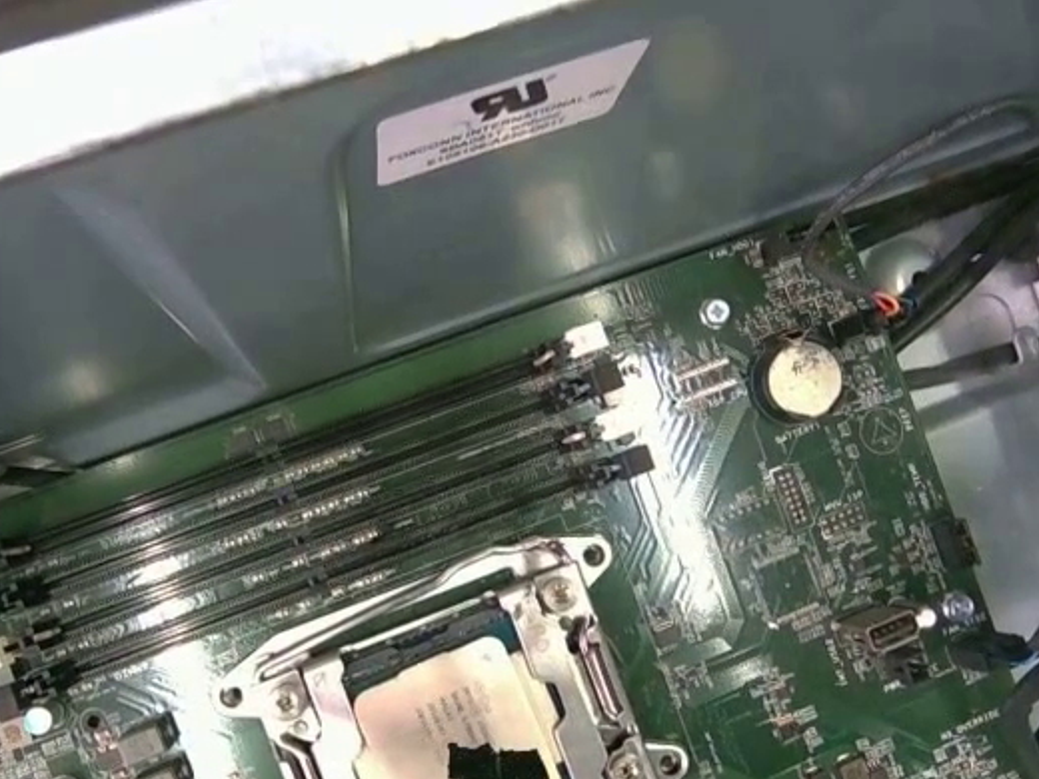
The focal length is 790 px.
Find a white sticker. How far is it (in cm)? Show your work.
Position in the image: (434, 136)
Opposite edges: (378, 154), (631, 73)
Apparent size = √((631 − 378)² + (154 − 73)²) = 266 px
True size ≈ 3.1 cm
Depth = focal length × true size / apparent size = 790 × 3.1 / 266 = 9.2 cm
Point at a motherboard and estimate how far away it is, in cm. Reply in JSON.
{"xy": [166, 666], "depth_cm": 19.0}
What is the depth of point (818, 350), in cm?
20.3
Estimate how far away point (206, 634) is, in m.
0.191
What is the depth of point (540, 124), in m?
0.094
